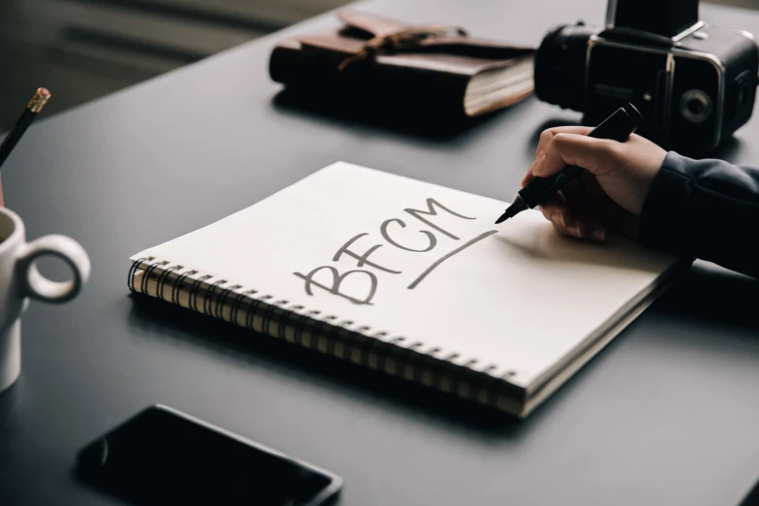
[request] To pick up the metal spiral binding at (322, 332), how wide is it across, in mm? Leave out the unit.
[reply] 17
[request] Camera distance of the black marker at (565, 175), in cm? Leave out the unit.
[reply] 76.3
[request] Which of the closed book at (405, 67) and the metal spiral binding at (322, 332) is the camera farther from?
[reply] closed book
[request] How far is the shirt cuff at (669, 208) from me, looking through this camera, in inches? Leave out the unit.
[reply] 29.2
